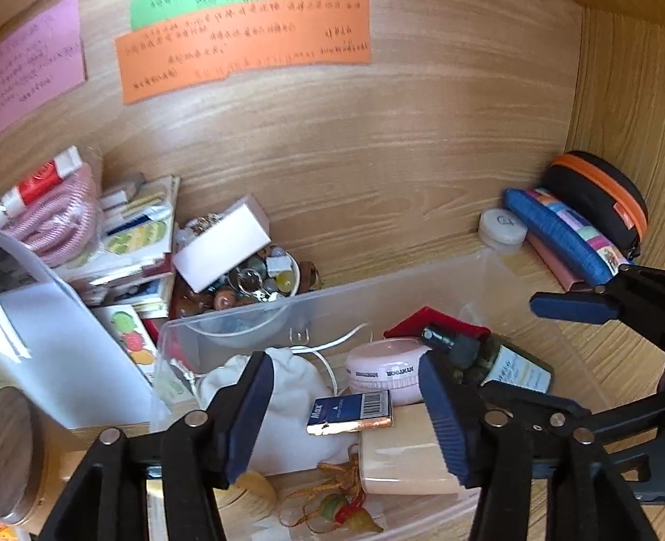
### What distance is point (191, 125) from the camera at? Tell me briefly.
The camera sees point (191, 125) at a depth of 22.0 cm.

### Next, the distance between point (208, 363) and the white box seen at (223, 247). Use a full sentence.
The direct distance between point (208, 363) and the white box seen at (223, 247) works out to 9.0 cm.

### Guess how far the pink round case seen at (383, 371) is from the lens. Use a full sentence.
Looking through the camera, the pink round case seen at (383, 371) is about 17.8 cm away.

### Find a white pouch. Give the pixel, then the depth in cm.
(292, 397), 18.6 cm

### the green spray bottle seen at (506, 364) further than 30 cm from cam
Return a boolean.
false

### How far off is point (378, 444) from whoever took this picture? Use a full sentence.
From where the picture was taken, point (378, 444) is about 14.6 cm away.

